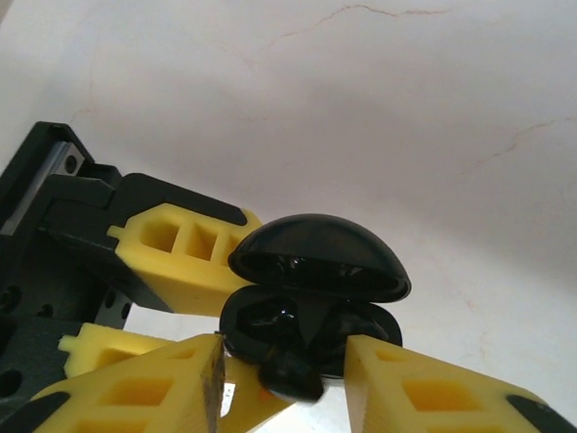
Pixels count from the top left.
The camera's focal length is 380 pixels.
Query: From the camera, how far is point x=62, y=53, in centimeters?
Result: 40 centimeters.
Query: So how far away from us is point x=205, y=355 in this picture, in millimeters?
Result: 77 millimeters.
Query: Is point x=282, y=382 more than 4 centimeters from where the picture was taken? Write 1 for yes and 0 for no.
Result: 1
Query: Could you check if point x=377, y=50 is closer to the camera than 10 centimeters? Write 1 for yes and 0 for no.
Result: 0
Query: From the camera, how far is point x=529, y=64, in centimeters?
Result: 24 centimeters.
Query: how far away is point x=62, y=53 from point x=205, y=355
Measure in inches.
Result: 17 inches.
